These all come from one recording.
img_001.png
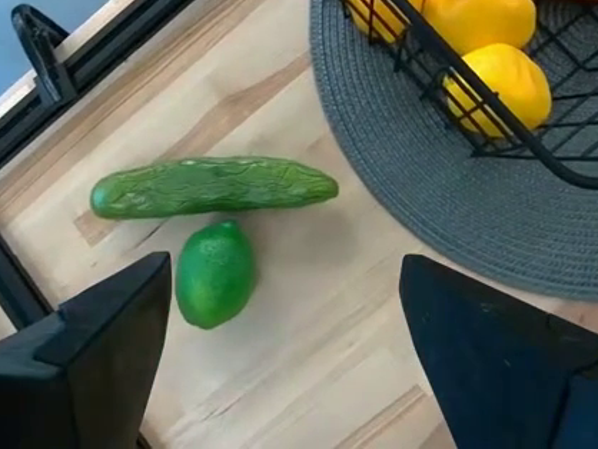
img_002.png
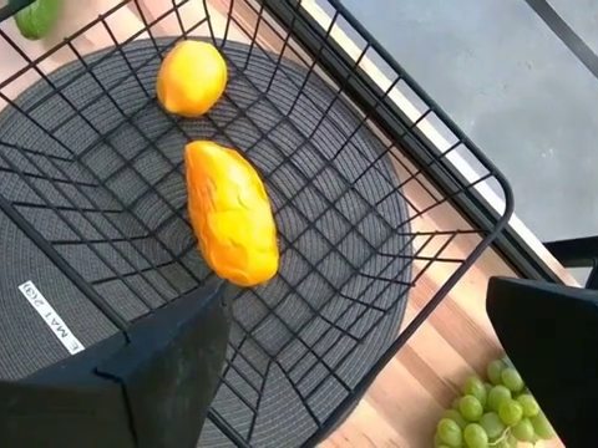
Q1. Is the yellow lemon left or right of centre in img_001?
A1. right

